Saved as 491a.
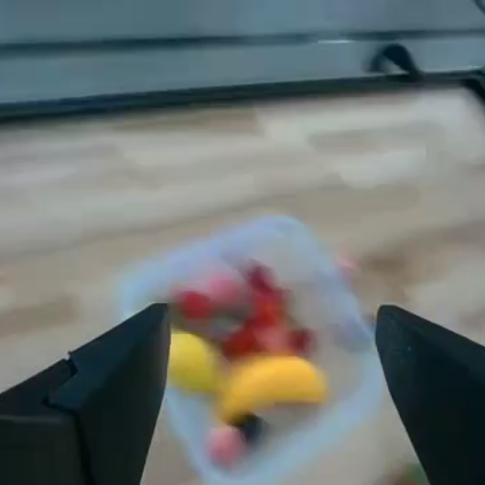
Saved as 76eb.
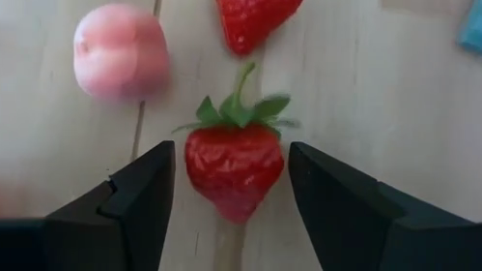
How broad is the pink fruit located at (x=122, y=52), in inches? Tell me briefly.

Around 1.2 inches, I'd say.

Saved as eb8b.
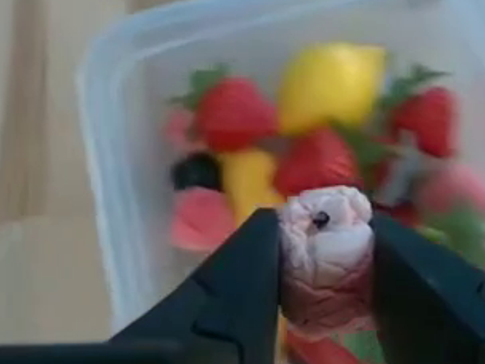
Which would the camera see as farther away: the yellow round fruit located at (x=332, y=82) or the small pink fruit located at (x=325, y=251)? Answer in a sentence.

The yellow round fruit lies farther out.

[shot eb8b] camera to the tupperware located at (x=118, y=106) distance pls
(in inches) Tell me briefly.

8.3 inches.

